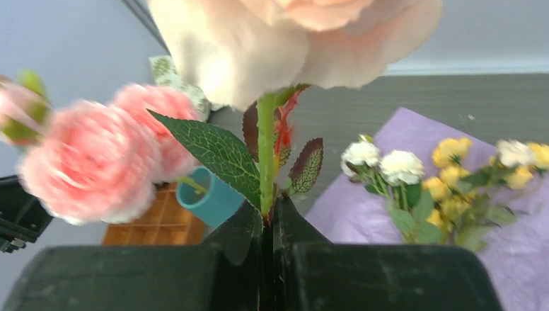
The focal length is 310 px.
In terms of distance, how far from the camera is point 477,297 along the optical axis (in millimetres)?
31

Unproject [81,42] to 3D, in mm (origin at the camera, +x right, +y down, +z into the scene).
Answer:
(-457, -267, 716)

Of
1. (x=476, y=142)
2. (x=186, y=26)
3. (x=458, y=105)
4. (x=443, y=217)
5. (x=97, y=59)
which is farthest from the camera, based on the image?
(x=97, y=59)

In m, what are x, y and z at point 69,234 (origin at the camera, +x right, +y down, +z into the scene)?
(-0.502, 0.193, 0.740)

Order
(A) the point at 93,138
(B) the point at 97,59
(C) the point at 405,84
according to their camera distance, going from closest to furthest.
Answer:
(A) the point at 93,138
(C) the point at 405,84
(B) the point at 97,59

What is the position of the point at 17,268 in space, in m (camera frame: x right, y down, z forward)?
(-0.561, 0.245, 0.656)

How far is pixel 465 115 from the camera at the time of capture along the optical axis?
573 mm

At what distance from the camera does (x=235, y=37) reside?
6.1 centimetres

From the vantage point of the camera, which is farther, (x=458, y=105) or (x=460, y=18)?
(x=458, y=105)

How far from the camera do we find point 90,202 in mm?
172

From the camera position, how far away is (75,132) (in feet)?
0.571

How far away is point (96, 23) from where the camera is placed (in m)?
0.740

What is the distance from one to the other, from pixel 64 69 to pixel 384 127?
72.3cm

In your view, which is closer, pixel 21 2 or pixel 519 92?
pixel 519 92

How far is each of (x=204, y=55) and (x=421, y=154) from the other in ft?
1.907

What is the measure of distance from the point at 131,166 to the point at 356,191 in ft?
1.541

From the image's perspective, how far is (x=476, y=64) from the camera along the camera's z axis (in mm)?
609

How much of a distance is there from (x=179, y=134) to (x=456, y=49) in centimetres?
67.0

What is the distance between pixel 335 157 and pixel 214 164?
22.02 inches

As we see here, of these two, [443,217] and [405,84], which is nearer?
[443,217]

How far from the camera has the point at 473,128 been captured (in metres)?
0.554

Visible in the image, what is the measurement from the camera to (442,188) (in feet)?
1.578

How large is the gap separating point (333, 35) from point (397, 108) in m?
0.631
